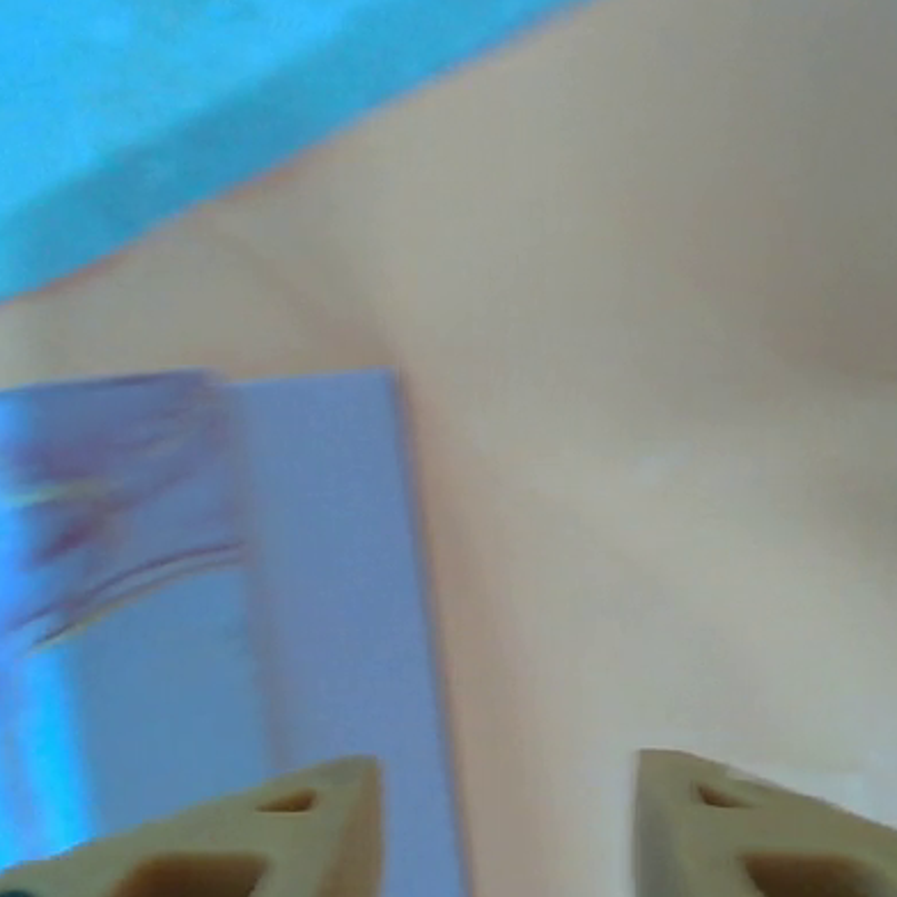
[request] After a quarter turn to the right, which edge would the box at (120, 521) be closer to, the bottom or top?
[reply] Top
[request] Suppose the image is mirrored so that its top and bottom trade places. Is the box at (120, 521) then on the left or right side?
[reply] Left
